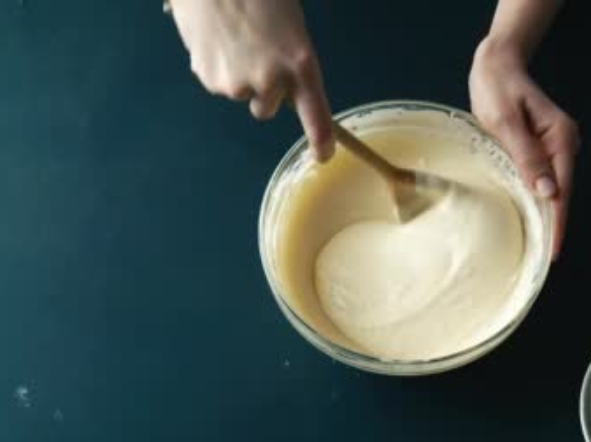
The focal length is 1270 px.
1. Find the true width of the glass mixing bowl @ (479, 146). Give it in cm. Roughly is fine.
25 centimetres
